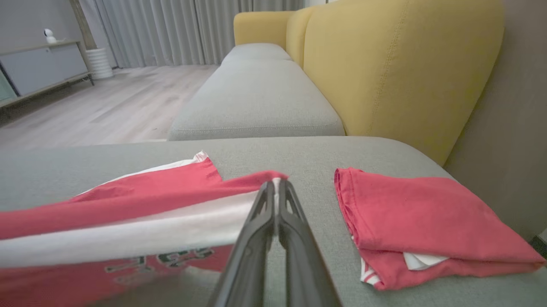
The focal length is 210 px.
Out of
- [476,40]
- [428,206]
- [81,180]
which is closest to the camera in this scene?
[428,206]

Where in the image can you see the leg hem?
(266, 175)

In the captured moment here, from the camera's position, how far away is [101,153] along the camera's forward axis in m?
0.425

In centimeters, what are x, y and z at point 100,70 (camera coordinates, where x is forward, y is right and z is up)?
(269.8, -229.2, 132.4)

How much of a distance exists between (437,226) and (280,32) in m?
2.742

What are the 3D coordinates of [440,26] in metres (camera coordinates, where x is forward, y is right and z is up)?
(0.434, 0.359, 0.312)

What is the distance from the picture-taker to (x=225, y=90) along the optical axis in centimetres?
80.8

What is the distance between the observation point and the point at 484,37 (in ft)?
1.455

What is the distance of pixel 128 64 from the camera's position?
3402 mm

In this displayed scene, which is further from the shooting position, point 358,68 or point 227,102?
point 227,102

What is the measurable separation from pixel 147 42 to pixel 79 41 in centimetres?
115.9

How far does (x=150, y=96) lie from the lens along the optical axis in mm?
2040

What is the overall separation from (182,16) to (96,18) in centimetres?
122.3

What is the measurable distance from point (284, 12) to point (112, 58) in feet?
9.433

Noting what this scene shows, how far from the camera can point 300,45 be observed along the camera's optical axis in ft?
4.983

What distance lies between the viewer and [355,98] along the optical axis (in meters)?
0.620

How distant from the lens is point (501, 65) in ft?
1.591

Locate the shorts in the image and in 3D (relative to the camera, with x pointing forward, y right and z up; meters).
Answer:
(162,181), at (0.319, -0.169, -0.016)

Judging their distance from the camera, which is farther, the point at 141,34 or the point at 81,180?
the point at 141,34
